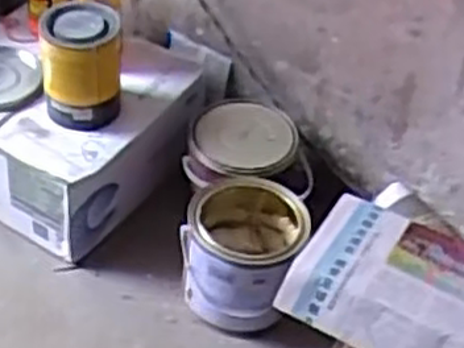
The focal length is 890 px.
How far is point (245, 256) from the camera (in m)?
1.108
